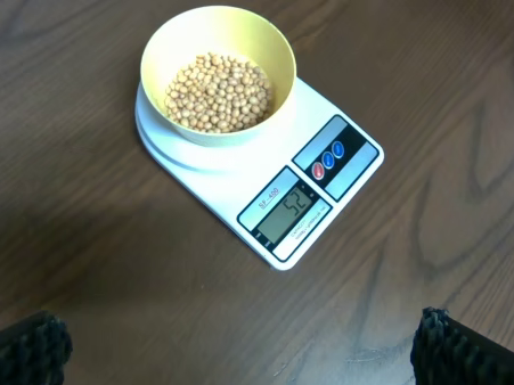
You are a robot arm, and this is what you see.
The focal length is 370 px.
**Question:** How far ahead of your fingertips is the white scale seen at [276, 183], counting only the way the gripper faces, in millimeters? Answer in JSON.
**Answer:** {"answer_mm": 224}

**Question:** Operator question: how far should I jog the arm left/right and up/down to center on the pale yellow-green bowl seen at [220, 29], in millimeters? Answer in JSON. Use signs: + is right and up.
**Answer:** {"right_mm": -20, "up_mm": 69}

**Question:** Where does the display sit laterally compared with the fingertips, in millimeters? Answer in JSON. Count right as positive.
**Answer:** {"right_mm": 38}

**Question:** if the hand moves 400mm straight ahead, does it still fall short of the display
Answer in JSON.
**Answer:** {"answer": false}

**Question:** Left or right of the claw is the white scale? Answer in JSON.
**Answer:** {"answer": "right"}

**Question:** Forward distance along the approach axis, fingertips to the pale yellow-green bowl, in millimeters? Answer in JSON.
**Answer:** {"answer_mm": 277}

